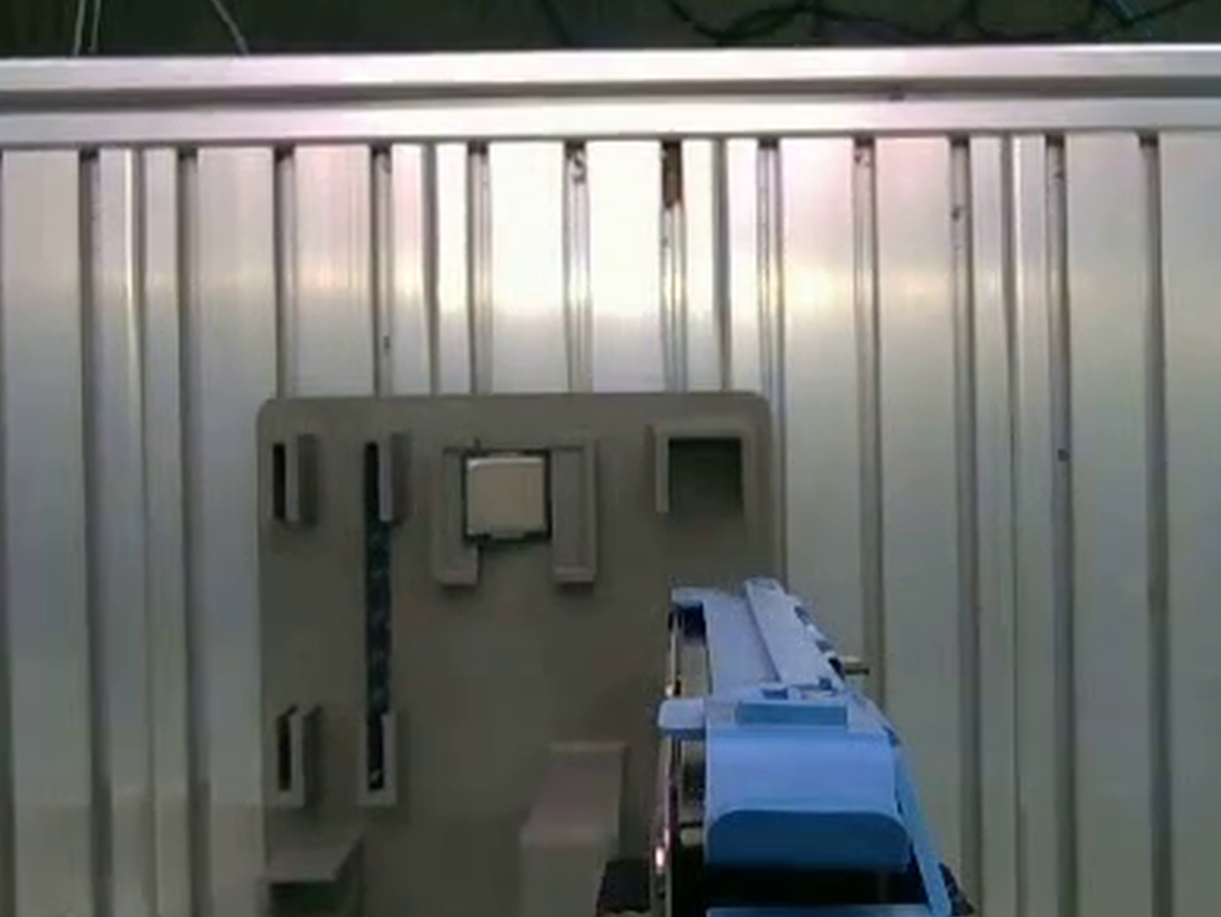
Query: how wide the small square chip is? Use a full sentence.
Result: The small square chip is approximately 0.032 m in width.
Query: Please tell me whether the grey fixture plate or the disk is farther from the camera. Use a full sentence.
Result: Seen from the camera, of the grey fixture plate and the disk the further one is the grey fixture plate.
